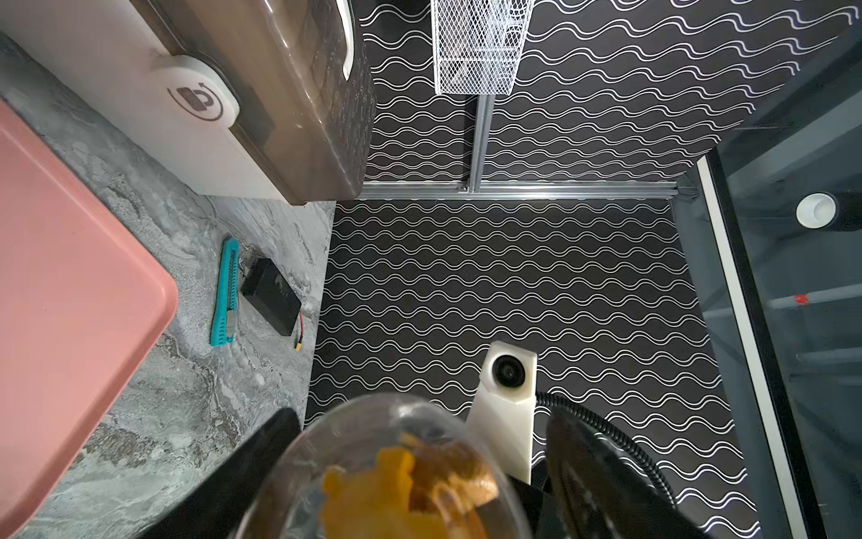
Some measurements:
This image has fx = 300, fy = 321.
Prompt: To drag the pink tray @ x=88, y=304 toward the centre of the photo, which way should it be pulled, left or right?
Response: right

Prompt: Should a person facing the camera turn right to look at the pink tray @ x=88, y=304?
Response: yes

